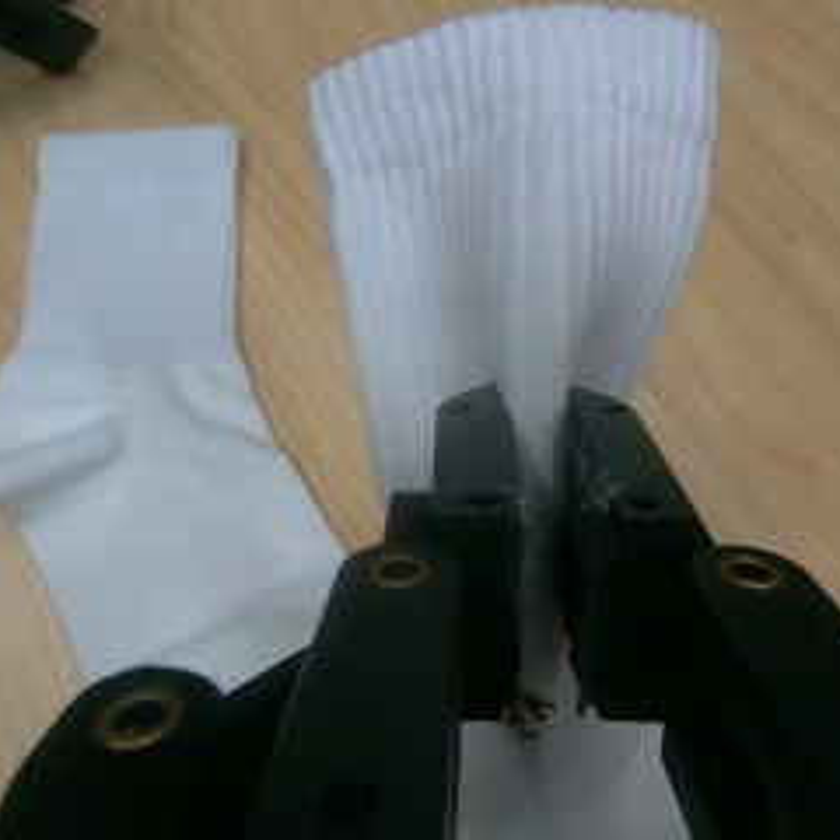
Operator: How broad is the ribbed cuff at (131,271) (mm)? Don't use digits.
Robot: seventy millimetres
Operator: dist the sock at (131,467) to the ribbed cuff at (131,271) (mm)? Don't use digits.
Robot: seventy-three millimetres
